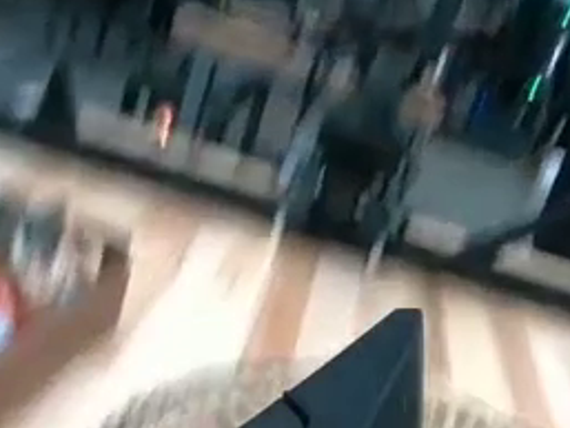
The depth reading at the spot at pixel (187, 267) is 629 mm.
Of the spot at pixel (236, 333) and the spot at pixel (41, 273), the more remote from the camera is the spot at pixel (236, 333).
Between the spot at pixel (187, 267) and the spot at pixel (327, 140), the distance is 211 mm.
